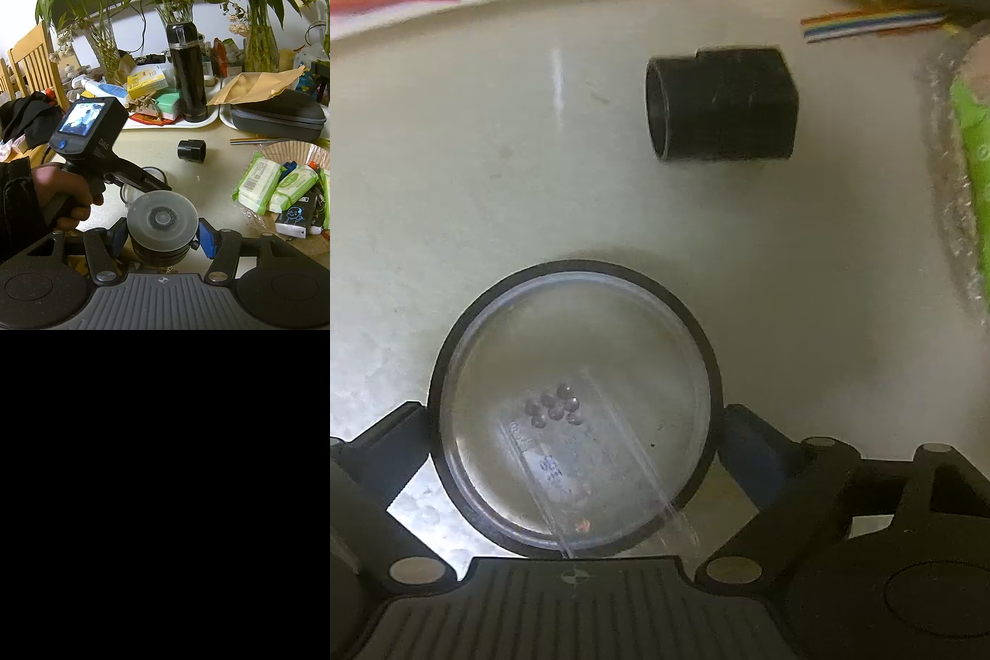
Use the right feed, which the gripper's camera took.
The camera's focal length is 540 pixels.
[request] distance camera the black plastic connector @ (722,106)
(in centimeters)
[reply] The depth is 16.3 cm.
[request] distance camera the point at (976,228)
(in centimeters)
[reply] The depth is 19.1 cm.
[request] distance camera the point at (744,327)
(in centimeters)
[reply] The depth is 18.3 cm.
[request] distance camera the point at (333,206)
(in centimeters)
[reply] The depth is 16.5 cm.
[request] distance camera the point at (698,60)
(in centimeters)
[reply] The depth is 16.2 cm.
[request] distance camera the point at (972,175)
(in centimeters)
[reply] The depth is 19.2 cm.
